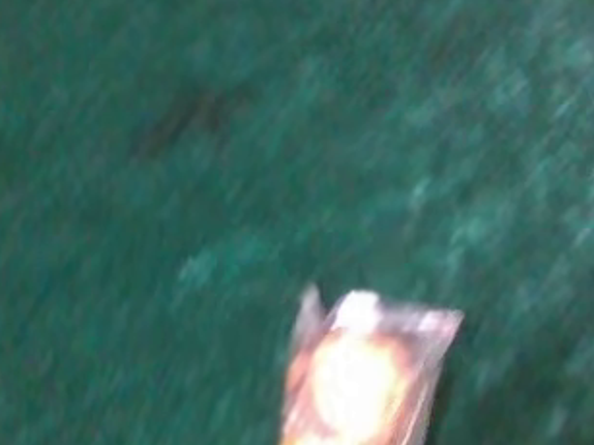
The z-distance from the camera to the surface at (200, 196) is 40 centimetres.
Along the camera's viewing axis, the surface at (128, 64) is 40 centimetres out.
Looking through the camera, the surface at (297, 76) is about 41 centimetres away.
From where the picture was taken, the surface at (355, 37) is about 41 centimetres away.
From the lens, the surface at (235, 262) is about 40 centimetres away.
